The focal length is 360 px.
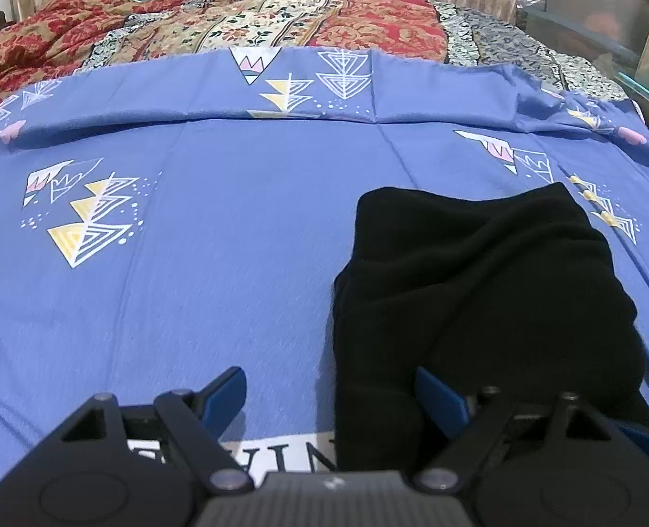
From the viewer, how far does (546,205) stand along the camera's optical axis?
175 millimetres

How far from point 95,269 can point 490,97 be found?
22.53 inches

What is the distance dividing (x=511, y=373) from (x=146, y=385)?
0.195 m

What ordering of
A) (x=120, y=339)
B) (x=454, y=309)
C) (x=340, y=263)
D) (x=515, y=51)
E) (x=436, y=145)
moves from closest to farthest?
(x=454, y=309) < (x=120, y=339) < (x=340, y=263) < (x=436, y=145) < (x=515, y=51)

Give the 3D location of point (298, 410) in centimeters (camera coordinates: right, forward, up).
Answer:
(-1.5, 18.3, -8.0)

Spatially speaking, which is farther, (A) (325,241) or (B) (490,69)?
(B) (490,69)

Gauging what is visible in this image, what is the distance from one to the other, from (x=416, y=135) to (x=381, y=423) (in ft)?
1.280

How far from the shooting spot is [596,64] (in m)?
0.702

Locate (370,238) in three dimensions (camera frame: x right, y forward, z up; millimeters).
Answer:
(22, 169, 12)

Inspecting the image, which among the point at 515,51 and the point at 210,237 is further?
the point at 515,51

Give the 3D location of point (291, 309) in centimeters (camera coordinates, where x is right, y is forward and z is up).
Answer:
(-2.2, 23.3, -3.0)

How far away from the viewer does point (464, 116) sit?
46.0 cm

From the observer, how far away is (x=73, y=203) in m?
0.297

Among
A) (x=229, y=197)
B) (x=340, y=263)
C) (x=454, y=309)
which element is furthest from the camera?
(x=229, y=197)

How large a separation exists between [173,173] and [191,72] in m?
0.240

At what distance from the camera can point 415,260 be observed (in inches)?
6.16

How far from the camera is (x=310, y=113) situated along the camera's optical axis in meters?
0.447

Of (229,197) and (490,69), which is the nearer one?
(229,197)

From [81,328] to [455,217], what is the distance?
0.246 metres

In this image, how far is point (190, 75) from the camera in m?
0.462

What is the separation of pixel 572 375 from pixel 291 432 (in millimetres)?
145

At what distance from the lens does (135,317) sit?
21.6 centimetres

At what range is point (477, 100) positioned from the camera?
0.475 metres
